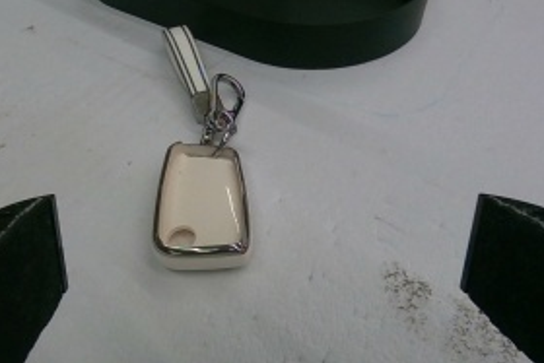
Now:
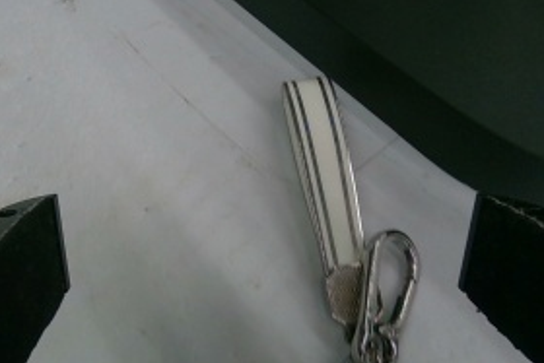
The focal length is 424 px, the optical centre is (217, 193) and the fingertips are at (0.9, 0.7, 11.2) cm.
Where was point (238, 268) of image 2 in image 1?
[144, 115]
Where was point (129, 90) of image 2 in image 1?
[73, 59]
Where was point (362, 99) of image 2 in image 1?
[211, 41]
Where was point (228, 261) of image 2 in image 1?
[138, 113]
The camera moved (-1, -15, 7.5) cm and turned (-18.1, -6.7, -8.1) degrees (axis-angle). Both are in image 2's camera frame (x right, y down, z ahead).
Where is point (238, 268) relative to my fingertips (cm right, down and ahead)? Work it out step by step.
In image 1: (144, 115)
Lens distortion: small
Without the rotation = (144, 115) rotated by (18.1, 6.7, 8.1) degrees = (212, -43)
Disparity in y = -43 − 268 = -311 px
Pixels from centre = -43 − 193 = -236 px
Depth = (focal length × move down − pixels from centre × move ahead) / disparity = (424 × (-15) − (-236) × 7.5) / (-311) = (-6360 − (-1770)) / (-311) = -4590 / (-311) = 14.8 cm
Right of the camera = (x − centre x) × depth / focal length = (238 − 217) × 14.8 / 424 = 0.7 cm
Down from the camera = (y − centre y) × depth / focal length = (268 − 193) × 14.8 / 424 = 2.6 cm
From the fingertips = (right, down, depth) − fingertips = (0.7, 2.6, 14.8) − (0.9, 0.7, 11.2) = (-0.2, 1.9, 3.6) cm
Would the fingertips close on that exact spot? no
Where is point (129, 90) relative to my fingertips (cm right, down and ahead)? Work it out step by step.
In image 1: (73, 59)
Lens distortion: small
Without the rotation = (73, 59) rotated by (18.1, 6.7, 8.1) degrees = (140, -123)
Disparity in y = -123 − 90 = -213 px
Pixels from centre = -123 − 193 = -316 px
Depth = (focal length × move down − pixels from centre × move ahead) / disparity = (424 × (-15) − (-316) × 7.5) / (-213) = (-6360 − (-2370)) / (-213) = -3990 / (-213) = 18.7 cm
Right of the camera = (x − centre x) × depth / focal length = (129 − 217) × 18.7 / 424 = -3.9 cm
Down from the camera = (y − centre y) × depth / focal length = (90 − 193) × 18.7 / 424 = -4.5 cm
From the fingertips = (right, down, depth) − fingertips = (-3.9, -4.5, 18.7) − (0.9, 0.7, 11.2) = (-4.8, -5.2, 7.5) cm
Would the fingertips close on that exact spot? no
